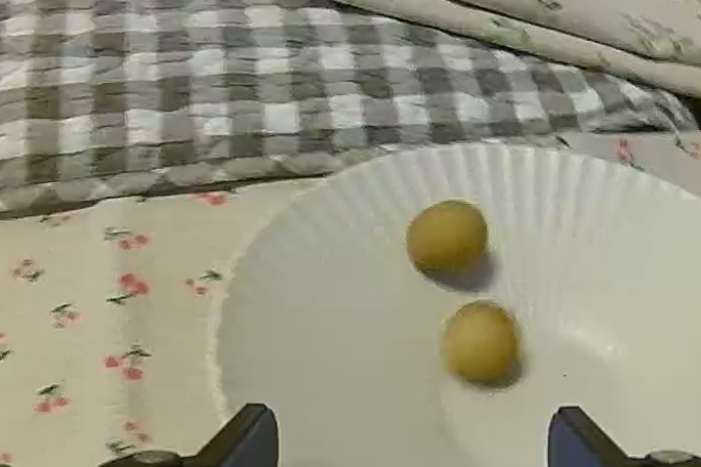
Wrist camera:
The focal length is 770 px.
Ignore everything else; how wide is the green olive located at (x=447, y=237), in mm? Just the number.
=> 30
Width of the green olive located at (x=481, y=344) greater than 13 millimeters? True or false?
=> True.
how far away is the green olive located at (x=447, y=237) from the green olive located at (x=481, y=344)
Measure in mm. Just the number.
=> 44
